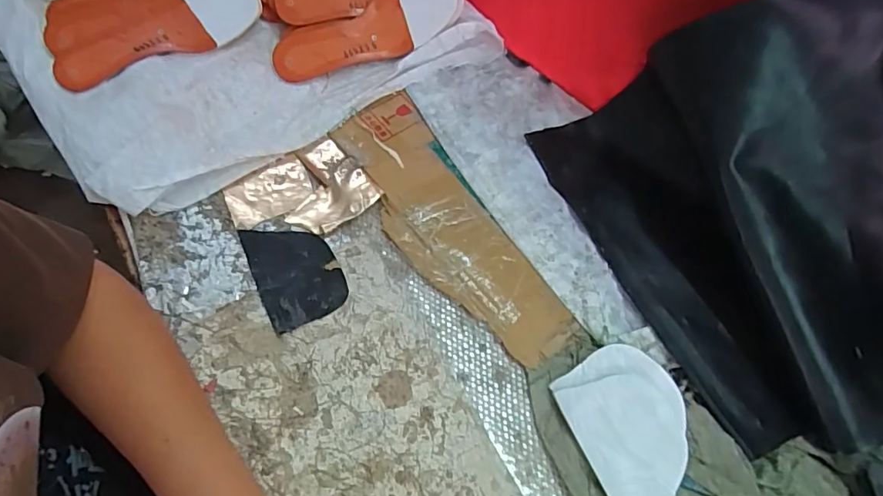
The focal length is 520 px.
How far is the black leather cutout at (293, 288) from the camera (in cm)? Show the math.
Edge pixels: (250, 230), (288, 333)
Real size ≈ 10.6 cm
Size in pixels = √((288 − 250)² + (333 − 230)²) = 110 px
Distance from the camera = focal length × real size / size in pixels = 520 × 10.6 / 110 = 50.1 cm
